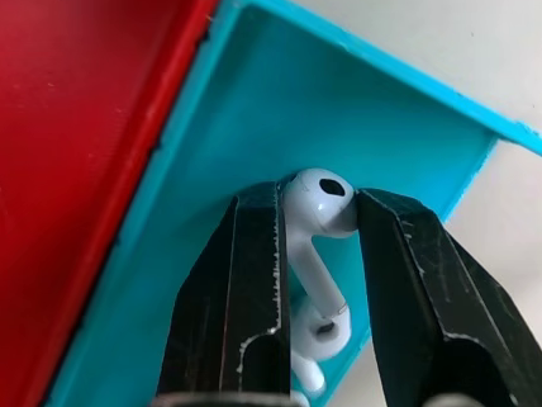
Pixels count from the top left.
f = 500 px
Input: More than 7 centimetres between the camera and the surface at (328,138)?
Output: yes
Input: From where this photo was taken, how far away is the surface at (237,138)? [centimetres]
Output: Somewhere near 9.9 centimetres.
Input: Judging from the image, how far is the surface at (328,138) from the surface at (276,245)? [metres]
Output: Looks like 0.041 metres.
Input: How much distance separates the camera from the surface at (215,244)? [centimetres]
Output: Looks like 7.5 centimetres.
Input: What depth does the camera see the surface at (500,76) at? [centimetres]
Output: The surface at (500,76) sits about 11.5 centimetres away.
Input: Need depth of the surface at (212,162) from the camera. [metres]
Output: It's roughly 0.098 metres from the lens.
